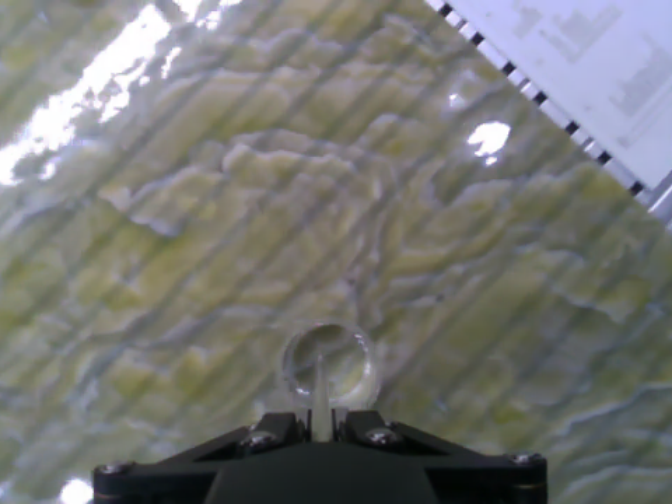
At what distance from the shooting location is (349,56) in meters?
0.58

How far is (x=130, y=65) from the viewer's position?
58.0 cm

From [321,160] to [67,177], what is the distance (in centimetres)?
23.0

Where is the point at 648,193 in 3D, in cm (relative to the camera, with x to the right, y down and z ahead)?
(28.3, -5.3, 57.5)

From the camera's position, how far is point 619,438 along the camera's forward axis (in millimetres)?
561

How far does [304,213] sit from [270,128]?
0.277 ft

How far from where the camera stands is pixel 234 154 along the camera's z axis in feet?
1.89

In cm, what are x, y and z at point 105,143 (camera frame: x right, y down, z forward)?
(-20.9, -9.9, 57.5)

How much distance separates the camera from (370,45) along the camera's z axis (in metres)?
0.58

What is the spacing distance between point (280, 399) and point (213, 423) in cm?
6.2

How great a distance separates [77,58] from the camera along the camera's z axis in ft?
1.90

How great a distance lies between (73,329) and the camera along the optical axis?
563 mm

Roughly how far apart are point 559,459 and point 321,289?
25.6 centimetres

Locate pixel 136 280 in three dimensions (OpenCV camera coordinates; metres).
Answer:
(-0.179, 0.026, 0.566)

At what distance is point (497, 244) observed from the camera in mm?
571

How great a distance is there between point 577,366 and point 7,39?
0.59m

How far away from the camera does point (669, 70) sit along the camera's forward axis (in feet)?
1.90

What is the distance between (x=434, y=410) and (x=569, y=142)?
27.1 cm
